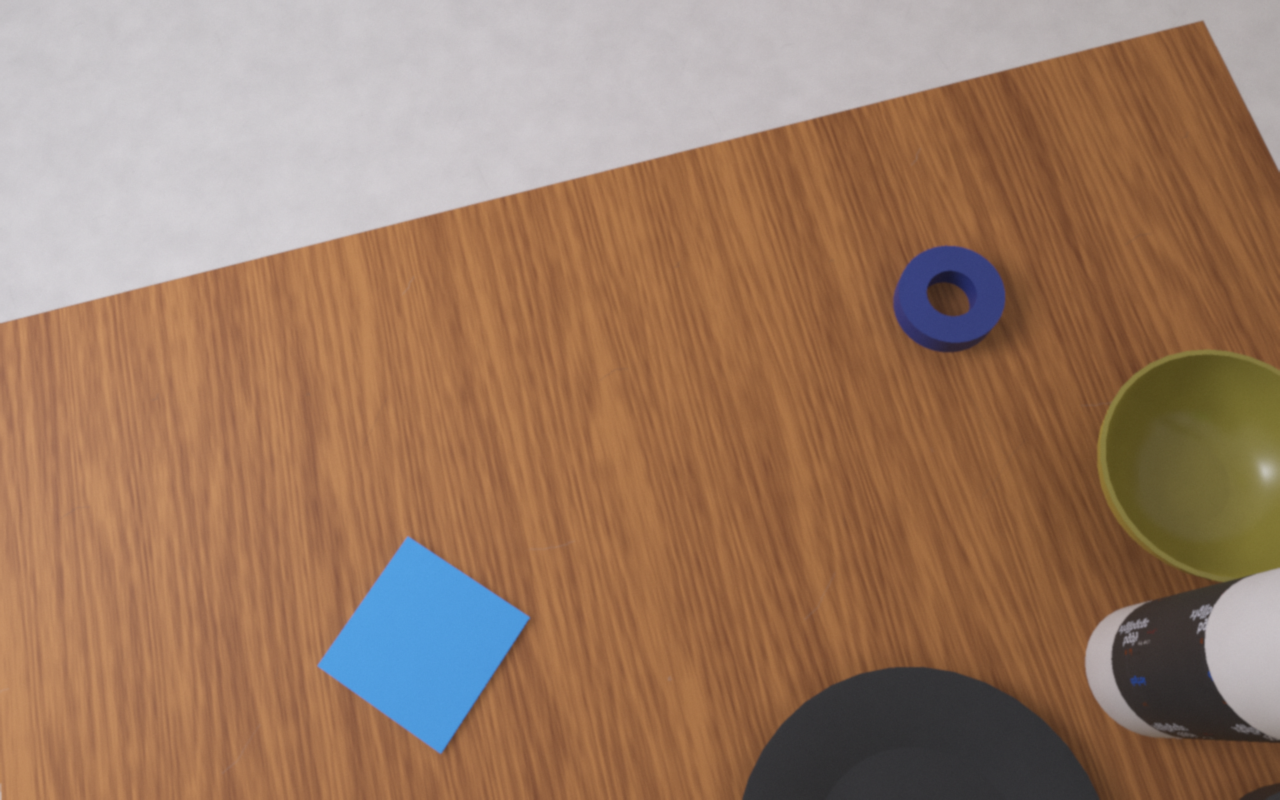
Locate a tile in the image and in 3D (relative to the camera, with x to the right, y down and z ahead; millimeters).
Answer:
[424,644], at (-133, 150, 630)

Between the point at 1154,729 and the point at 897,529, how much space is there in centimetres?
17.5

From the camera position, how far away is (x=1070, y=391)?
0.66 metres

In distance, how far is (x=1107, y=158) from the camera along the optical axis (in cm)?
70.6

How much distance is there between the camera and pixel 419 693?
2.040ft

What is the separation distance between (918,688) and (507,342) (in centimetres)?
33.8

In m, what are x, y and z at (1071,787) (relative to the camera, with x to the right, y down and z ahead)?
(0.243, 0.218, 0.577)

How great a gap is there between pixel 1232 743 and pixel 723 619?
11.83 inches

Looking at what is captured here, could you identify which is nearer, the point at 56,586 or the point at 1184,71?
the point at 56,586

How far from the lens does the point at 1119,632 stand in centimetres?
57.1

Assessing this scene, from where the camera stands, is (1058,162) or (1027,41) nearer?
(1058,162)

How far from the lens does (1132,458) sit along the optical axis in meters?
0.64

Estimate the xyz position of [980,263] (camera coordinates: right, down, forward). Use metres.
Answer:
(0.222, -0.089, 0.668)

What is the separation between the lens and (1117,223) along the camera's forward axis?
692mm

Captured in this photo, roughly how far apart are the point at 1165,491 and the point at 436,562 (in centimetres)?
45.5

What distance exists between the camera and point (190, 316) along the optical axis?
2.318 feet

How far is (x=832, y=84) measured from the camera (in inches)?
63.22
